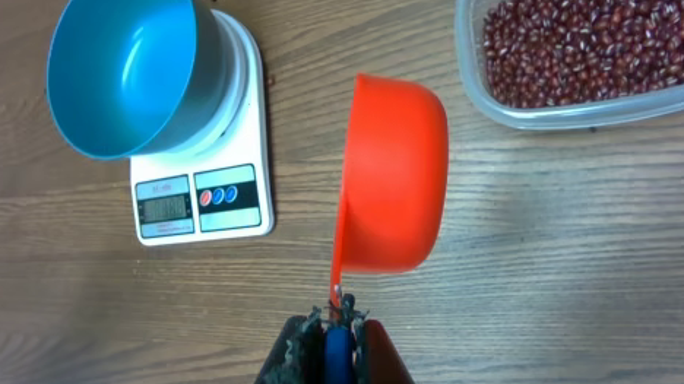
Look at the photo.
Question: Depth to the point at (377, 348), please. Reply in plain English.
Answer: Roughly 78 mm from the viewpoint.

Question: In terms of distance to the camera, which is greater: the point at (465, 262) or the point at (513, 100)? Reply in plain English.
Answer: That's the point at (465, 262).

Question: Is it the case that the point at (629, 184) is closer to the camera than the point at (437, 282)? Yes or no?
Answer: yes

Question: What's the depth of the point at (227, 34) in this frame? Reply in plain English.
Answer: I'd say 410 mm.

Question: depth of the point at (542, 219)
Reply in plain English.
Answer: The camera is 333 mm from the point at (542, 219).

